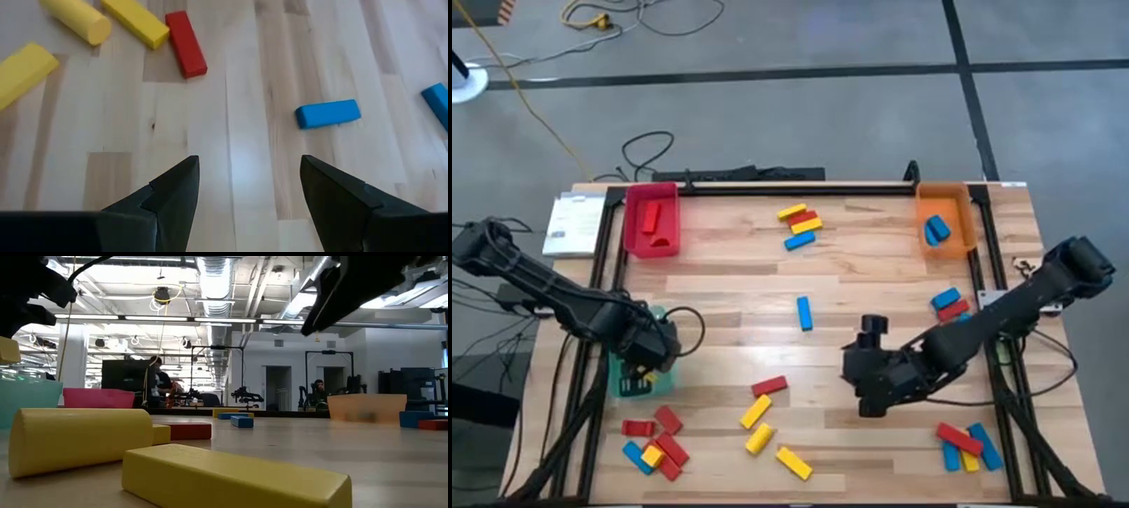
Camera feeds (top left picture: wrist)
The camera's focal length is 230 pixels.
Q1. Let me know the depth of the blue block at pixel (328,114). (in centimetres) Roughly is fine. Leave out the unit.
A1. 26

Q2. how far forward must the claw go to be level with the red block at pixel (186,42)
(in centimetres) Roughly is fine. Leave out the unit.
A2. 16

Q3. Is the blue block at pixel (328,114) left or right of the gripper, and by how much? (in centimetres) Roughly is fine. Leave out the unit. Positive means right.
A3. 10

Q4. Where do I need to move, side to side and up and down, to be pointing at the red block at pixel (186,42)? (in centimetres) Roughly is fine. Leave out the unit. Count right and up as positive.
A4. (-5, 5)

